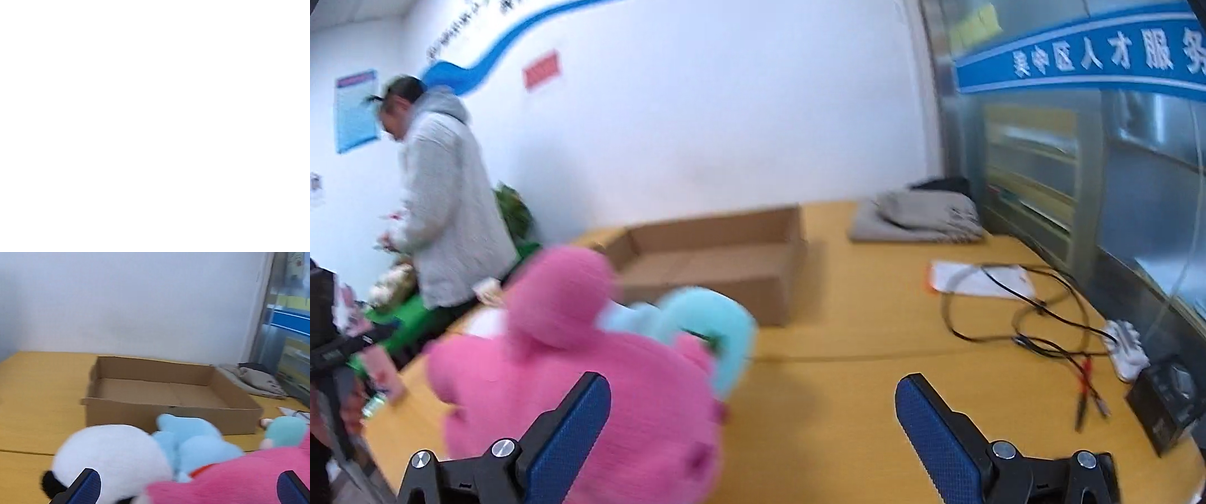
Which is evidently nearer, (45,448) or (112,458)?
(112,458)

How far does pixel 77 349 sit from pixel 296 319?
1162mm

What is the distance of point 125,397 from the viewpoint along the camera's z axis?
60.6cm

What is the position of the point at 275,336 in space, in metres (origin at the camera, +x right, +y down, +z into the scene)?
(0.709, -0.276, 1.105)

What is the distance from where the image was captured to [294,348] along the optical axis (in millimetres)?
958

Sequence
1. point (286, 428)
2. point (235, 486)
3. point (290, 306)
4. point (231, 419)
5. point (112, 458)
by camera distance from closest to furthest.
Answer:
point (235, 486) → point (112, 458) → point (286, 428) → point (231, 419) → point (290, 306)

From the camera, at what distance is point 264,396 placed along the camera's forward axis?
83.8 centimetres

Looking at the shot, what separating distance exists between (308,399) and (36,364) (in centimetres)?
129.4

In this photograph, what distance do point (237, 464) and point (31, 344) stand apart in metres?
1.082

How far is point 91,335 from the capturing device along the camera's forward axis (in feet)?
3.312

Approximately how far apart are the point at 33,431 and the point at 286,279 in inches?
55.43

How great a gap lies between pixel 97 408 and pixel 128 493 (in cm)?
23.0

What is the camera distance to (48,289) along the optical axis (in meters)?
0.873

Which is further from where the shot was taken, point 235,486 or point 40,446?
point 40,446

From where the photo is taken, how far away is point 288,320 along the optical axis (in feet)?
3.259

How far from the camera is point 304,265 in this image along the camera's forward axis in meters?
0.851

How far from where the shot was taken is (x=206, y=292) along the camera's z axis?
3.439 ft

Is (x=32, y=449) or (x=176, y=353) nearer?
(x=32, y=449)

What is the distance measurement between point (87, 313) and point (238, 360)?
916 millimetres

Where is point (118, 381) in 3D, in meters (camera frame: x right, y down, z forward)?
(-0.124, 0.011, 0.703)

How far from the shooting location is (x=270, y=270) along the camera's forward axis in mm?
1046

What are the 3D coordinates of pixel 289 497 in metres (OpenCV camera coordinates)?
(0.066, 0.058, 0.077)

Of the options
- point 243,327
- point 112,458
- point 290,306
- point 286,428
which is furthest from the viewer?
point 243,327
